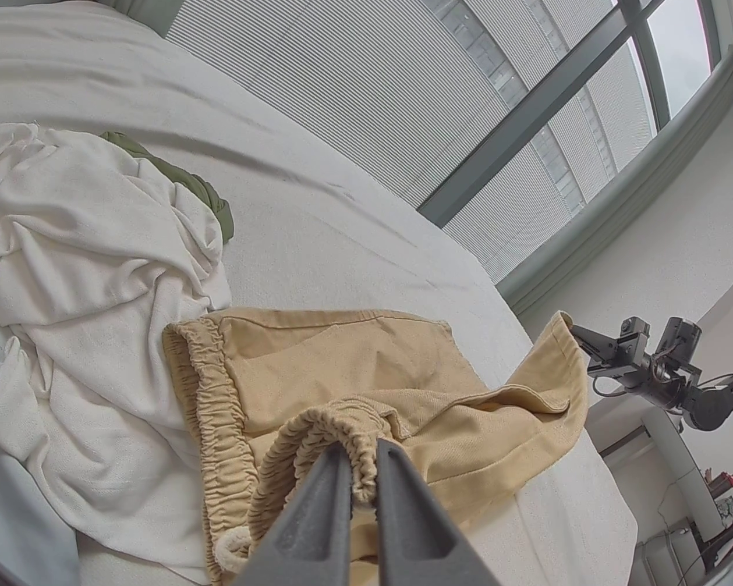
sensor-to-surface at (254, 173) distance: 420 millimeters
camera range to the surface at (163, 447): 124 millimeters
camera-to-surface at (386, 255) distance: 577 millimeters
